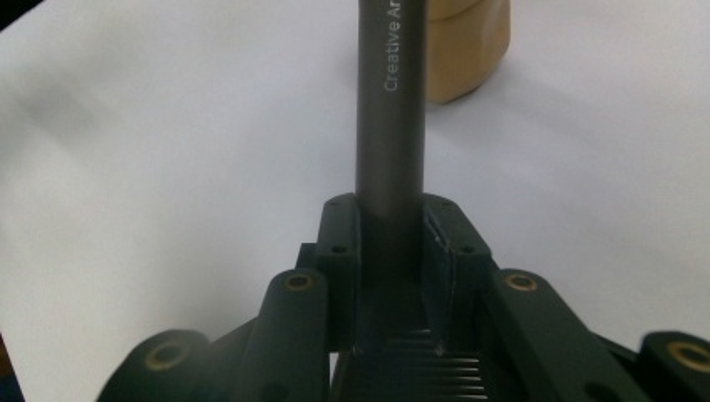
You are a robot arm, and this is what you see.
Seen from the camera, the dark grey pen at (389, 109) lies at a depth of 3.0 in.
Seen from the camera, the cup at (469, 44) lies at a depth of 7.2 in.
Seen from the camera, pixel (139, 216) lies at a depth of 9.3 in.
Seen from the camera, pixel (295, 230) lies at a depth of 8.1 in.
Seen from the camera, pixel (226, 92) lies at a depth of 10.3 in.
